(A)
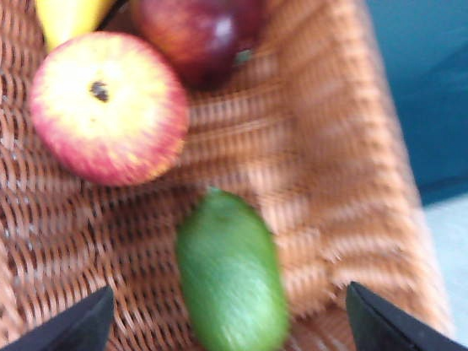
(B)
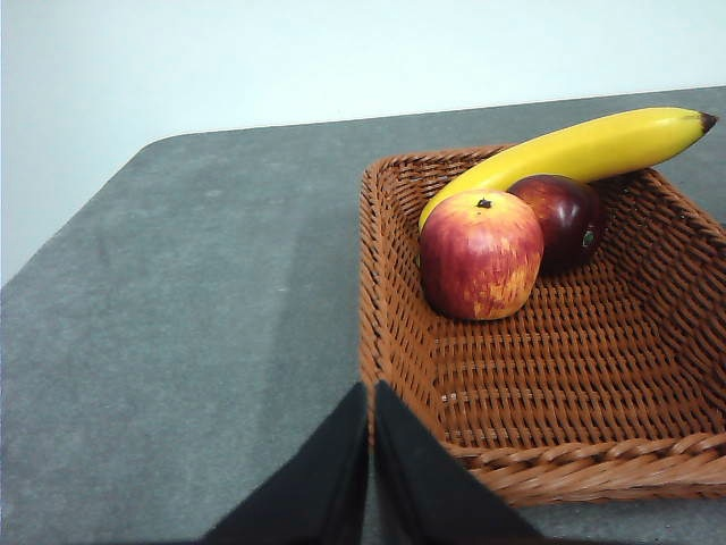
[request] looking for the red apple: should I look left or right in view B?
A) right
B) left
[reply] A
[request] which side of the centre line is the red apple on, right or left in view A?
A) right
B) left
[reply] B
